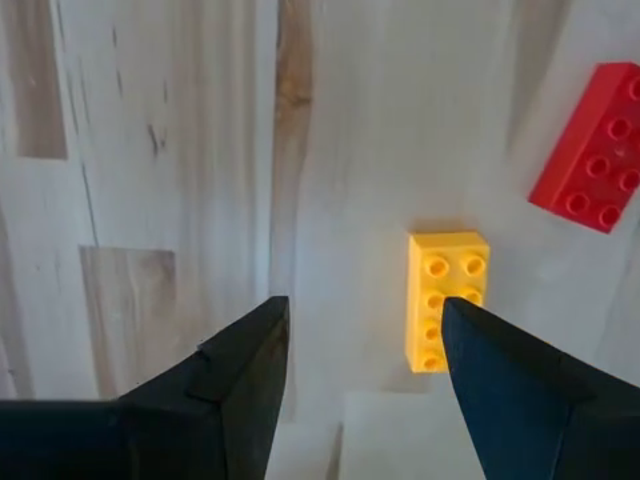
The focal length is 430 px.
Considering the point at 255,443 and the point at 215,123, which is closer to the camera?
the point at 255,443

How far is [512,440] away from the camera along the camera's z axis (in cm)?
7.3

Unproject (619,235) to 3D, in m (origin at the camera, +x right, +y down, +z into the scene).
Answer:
(0.146, -0.002, 0.204)

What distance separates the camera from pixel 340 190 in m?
0.20

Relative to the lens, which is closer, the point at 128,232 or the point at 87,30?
the point at 87,30

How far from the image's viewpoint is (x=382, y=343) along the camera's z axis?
22.2 cm

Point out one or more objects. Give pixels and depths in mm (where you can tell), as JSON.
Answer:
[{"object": "red block", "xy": [611, 148], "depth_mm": 169}, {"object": "yellow block", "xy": [442, 292]}]

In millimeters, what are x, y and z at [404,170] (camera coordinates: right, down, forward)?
(38, -31, 193)

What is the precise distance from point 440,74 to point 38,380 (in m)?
0.25

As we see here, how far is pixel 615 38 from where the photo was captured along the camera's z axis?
0.18 m

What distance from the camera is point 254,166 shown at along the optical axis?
193mm

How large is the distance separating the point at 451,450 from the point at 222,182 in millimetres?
200

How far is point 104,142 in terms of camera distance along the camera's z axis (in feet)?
0.63

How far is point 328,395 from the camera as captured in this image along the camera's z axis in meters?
0.23

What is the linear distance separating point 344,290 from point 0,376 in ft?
0.61

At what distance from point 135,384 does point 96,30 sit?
6.69 inches

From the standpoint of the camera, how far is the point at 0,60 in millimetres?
180

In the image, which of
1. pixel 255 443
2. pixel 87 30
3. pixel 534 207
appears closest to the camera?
pixel 255 443
